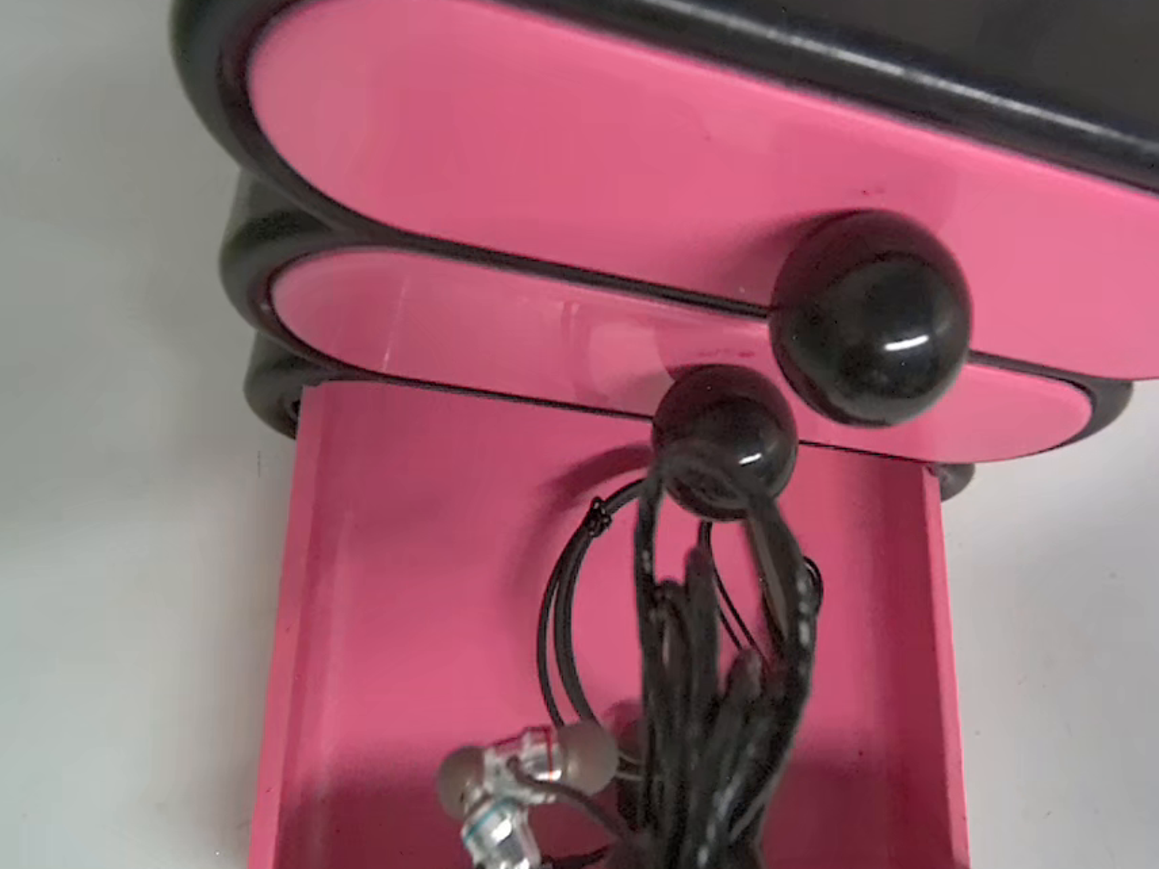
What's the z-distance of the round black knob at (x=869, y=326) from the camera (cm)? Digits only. 12.8
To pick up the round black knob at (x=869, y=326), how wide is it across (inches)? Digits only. 1.2
